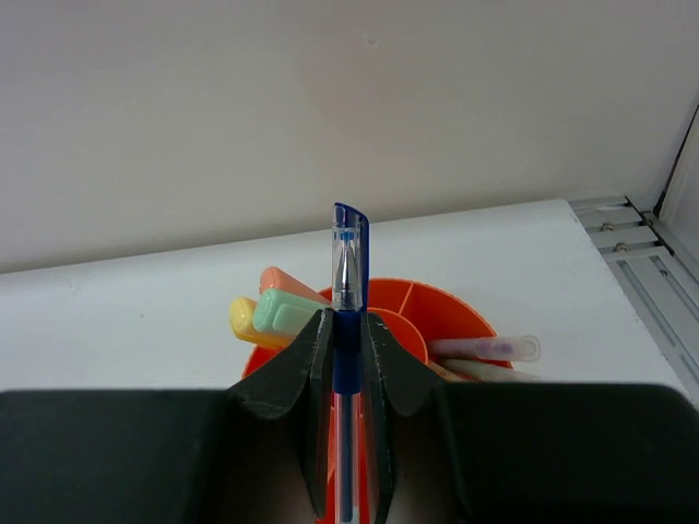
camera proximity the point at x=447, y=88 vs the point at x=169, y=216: the point at x=447, y=88
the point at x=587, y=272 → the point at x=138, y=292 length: 43.3 cm
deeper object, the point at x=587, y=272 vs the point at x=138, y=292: the point at x=138, y=292
